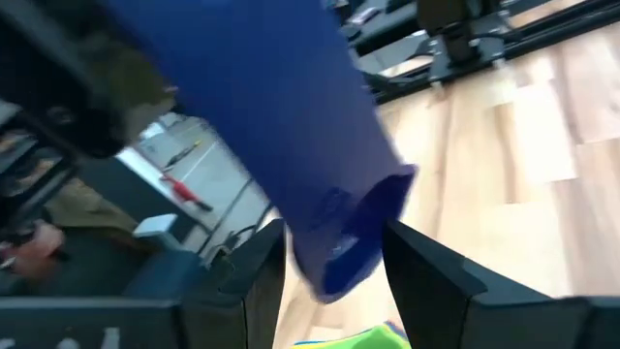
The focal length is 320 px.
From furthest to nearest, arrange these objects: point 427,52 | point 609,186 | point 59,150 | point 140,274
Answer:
point 140,274
point 427,52
point 609,186
point 59,150

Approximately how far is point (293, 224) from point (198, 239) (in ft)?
9.201

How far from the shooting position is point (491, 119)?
46.1cm

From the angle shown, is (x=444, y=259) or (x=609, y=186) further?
(x=609, y=186)

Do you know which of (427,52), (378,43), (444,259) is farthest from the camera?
(378,43)

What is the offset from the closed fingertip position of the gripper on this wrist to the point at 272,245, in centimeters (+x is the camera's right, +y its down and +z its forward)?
(-1.9, 0.0, -2.8)

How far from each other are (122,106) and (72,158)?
0.035 meters

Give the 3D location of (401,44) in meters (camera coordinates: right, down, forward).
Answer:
(0.278, -0.386, 0.915)

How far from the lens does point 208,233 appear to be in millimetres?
2653

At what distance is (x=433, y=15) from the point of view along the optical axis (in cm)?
52.4

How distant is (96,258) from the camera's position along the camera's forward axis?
135.7 centimetres

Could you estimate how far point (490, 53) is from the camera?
1.807 feet

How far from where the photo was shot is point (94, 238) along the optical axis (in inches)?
54.01

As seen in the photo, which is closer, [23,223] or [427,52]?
[23,223]

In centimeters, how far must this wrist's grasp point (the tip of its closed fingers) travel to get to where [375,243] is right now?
1.6

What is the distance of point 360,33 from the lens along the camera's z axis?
3.159 ft

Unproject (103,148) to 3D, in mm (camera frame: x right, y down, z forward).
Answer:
(-63, -8, 96)

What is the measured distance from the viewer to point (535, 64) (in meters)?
0.497

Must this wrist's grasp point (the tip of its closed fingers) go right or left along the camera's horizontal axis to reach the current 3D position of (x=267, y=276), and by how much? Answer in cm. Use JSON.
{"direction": "left", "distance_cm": 2.0}

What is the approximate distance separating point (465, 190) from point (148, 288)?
1.311m

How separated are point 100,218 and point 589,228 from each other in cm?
159.2

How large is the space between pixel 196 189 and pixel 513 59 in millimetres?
3421

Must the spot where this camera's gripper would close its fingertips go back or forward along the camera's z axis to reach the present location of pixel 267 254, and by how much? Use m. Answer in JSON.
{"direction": "back", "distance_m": 0.033}

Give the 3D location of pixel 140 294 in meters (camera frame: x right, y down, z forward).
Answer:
(-0.683, 0.487, 1.284)

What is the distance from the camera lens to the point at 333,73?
67 millimetres

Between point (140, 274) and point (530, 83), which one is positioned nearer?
point (530, 83)

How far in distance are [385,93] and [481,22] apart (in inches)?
8.46
